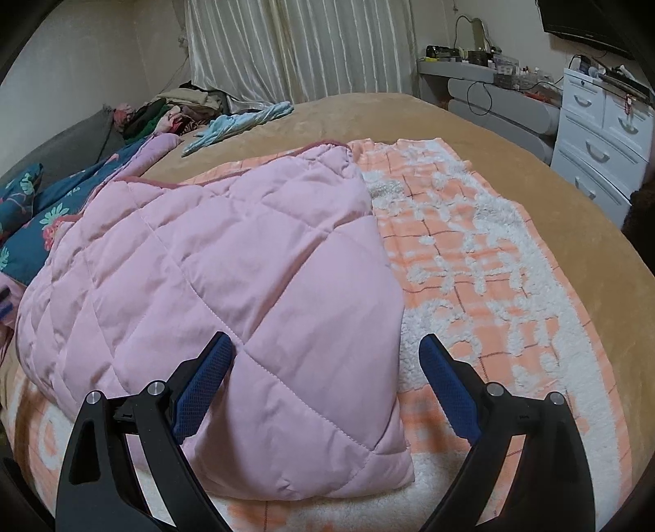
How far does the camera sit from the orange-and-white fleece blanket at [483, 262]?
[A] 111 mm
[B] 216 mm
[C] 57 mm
B
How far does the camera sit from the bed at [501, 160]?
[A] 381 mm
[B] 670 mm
A
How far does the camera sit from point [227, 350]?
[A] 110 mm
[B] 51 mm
A
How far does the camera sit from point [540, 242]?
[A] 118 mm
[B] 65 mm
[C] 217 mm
C
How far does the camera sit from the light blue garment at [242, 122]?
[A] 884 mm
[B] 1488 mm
A
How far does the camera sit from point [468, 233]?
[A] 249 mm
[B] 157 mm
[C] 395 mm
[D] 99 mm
A
